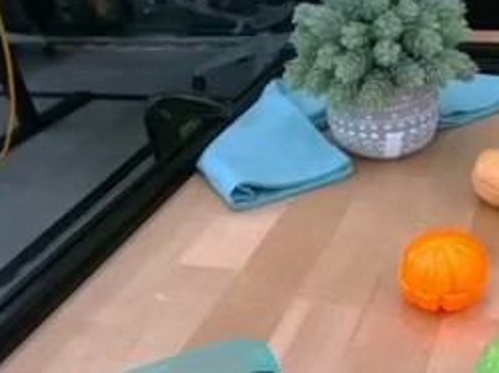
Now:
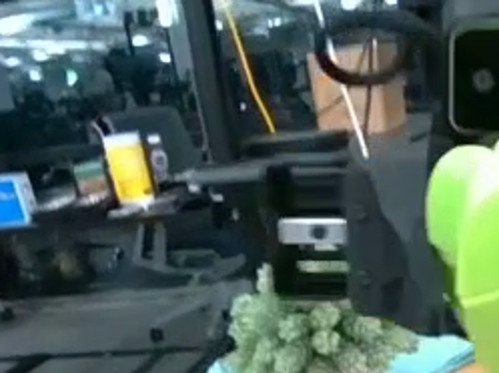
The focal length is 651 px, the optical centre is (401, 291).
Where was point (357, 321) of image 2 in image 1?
[419, 36]
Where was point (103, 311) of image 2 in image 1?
[144, 54]
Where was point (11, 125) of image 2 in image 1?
out of view
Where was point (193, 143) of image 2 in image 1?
out of view
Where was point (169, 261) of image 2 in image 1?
[212, 4]
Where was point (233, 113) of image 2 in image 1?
out of view
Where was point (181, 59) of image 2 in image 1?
out of view
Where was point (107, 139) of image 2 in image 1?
out of view
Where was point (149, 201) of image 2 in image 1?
out of view
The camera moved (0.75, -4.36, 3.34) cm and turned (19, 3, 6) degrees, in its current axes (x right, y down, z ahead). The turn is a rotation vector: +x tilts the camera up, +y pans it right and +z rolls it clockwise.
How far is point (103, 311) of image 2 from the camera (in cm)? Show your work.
In image 1: (144, 54)
Lens distortion: small
With the camera's turn undone = (144, 54) rotated by (-19, -3, -6) degrees = (107, 305)
Disparity in y = 305 − 311 = -6 px, too small to triangulate
Depth by eye ≈ 355.3 cm
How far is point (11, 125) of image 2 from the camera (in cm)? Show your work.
In image 1: out of view, so can't triangulate
Depth by eye ≈ 355.8 cm
